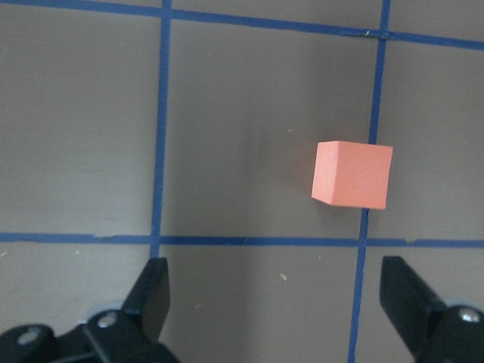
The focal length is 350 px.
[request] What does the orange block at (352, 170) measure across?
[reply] 0.077 m
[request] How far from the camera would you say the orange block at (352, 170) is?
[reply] 0.346 m
